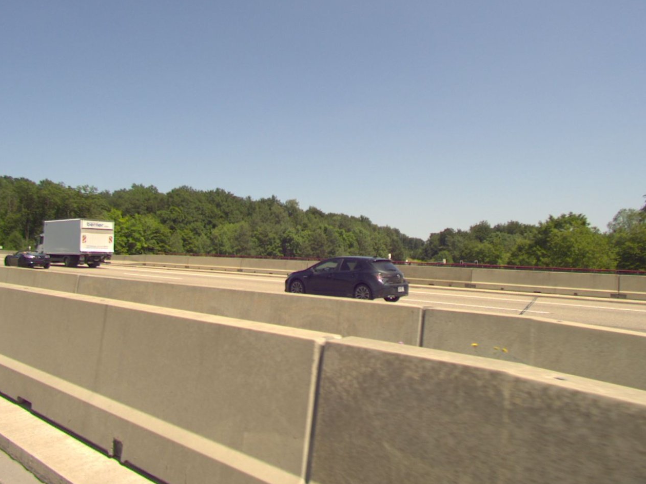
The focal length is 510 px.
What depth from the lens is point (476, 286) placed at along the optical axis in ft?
45.8

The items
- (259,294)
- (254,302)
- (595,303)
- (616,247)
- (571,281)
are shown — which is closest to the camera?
(254,302)

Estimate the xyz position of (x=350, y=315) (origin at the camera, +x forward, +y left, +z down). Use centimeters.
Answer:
(1316, -68, 180)

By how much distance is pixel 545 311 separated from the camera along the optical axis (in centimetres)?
1592

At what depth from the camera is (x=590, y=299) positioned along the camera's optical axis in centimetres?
2089

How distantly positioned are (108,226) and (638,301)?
102 feet

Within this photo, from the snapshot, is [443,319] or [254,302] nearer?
[443,319]

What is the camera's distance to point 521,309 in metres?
16.5

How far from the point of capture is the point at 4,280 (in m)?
9.65

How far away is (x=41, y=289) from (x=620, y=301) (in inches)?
793

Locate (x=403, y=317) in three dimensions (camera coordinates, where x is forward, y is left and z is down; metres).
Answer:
(13.01, -1.99, 1.84)

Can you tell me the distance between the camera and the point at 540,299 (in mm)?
21431

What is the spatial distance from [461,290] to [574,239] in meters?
45.5

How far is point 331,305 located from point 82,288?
28.6 feet

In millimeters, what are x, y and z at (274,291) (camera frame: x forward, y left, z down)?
(20176, 1934, 1894)

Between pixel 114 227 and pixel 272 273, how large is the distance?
12123 millimetres

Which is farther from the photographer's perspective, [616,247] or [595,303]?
[616,247]

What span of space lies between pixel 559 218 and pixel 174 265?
45936 millimetres

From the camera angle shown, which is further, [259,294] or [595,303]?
[595,303]

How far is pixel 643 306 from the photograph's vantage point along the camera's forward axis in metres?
19.2

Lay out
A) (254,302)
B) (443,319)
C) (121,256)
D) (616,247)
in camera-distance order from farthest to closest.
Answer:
(616,247) > (121,256) > (254,302) > (443,319)

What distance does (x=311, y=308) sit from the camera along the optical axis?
47.6 ft

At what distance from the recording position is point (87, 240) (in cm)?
3485
